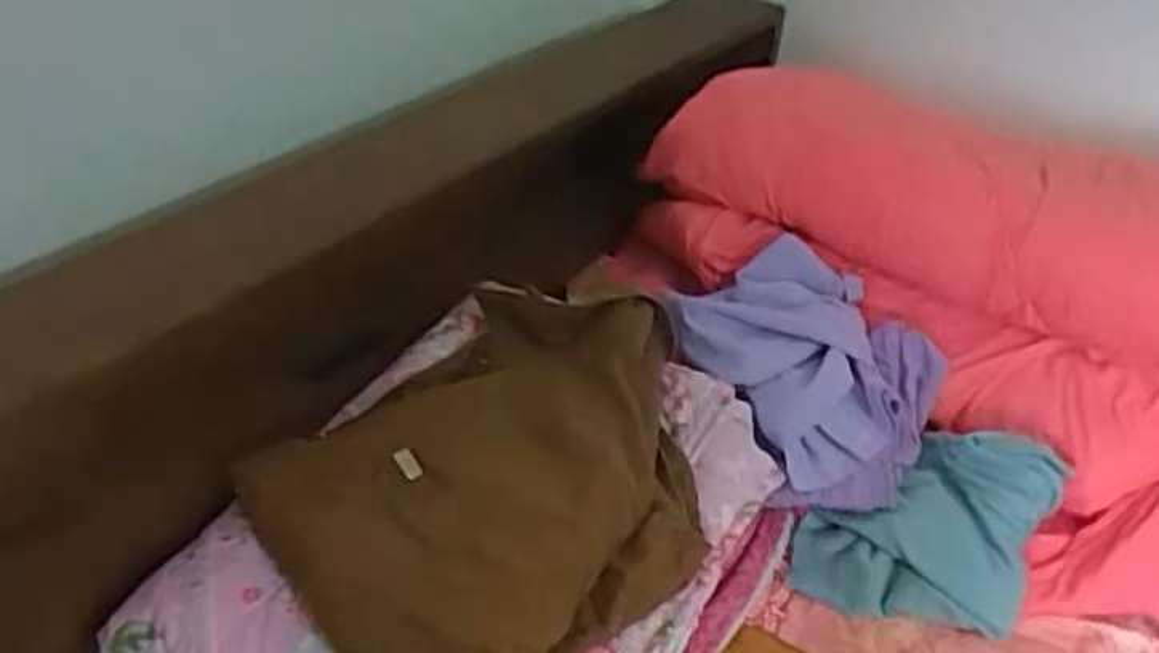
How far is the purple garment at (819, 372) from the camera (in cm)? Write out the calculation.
Endpoints: (744, 264), (891, 498)
Actual size ≈ 29.2 cm
Size in pixels = √((891 - 744)² + (498 - 264)²) = 276 px
Focal length ≈ 1000 px
Depth = focal length · actual size / size in pixels = 1000 · 29.2 / 276 = 105.8 cm
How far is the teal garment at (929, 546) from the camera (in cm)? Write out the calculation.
Endpoints: (793, 530), (1035, 530)
Actual size ≈ 23.8 cm
Size in pixels = 1035 - 793 = 242 px
Depth = focal length · actual size / size in pixels = 1000 · 23.8 / 242 = 98.3 cm
